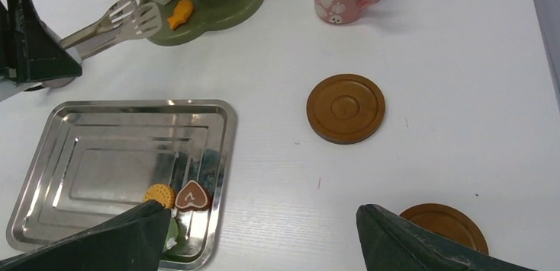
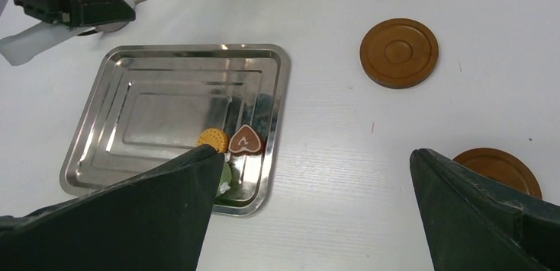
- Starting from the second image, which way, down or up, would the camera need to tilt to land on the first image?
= up
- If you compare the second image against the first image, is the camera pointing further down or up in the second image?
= down
